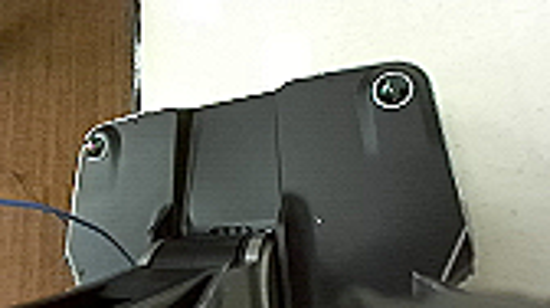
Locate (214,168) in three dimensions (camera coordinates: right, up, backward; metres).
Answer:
(-0.104, -0.026, -0.513)

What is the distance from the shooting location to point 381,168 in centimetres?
40.5

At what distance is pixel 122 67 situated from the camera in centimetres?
94.7

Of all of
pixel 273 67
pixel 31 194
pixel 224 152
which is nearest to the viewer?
pixel 224 152

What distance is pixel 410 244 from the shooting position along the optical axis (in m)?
0.370

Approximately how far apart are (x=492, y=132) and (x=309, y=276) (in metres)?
0.529

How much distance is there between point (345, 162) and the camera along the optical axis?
419 millimetres

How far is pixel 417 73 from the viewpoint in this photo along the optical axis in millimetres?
419

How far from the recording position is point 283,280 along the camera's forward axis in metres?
0.391

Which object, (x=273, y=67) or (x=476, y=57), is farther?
(x=273, y=67)

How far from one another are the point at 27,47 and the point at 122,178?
961 millimetres

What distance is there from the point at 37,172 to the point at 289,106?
0.972 m

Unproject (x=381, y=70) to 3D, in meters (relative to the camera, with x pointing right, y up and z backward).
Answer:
(0.156, 0.122, -0.430)

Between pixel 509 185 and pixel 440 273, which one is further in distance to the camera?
pixel 509 185

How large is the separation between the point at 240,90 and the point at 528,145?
67.1cm

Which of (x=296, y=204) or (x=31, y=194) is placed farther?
(x=31, y=194)

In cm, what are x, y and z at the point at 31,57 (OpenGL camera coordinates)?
(-89.4, 35.6, -108.5)

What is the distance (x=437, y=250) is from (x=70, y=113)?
1108 millimetres

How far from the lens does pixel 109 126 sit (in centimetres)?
57.0

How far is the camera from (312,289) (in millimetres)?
379

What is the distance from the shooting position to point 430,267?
357mm

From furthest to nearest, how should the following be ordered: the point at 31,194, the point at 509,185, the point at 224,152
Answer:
the point at 31,194
the point at 509,185
the point at 224,152

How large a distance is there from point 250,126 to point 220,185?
113 mm
